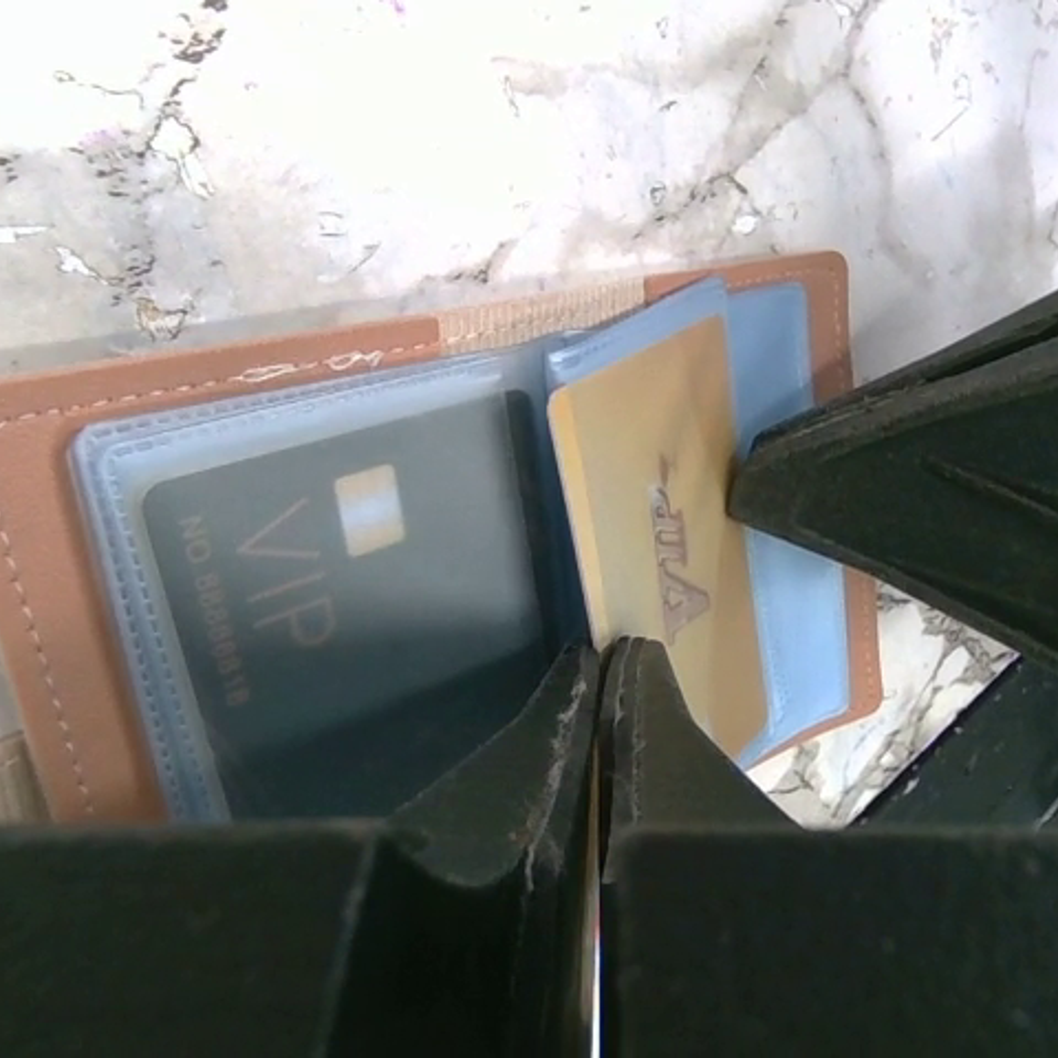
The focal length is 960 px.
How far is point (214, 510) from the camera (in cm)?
11.7
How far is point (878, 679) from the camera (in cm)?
23.0
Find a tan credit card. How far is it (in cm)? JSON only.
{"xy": [642, 424], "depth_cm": 15.2}
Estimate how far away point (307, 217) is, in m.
0.125
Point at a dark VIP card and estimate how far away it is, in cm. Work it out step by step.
Position in the image: (351, 556)
Opposite edges: (189, 668), (543, 575)
Size in the image = √((543 - 189)² + (668 - 575)²) = 366 px
Actual size ≈ 5.2 cm
Distance from the camera = focal length · actual size / size in the image = 960 · 5.2 / 366 = 13.6 cm
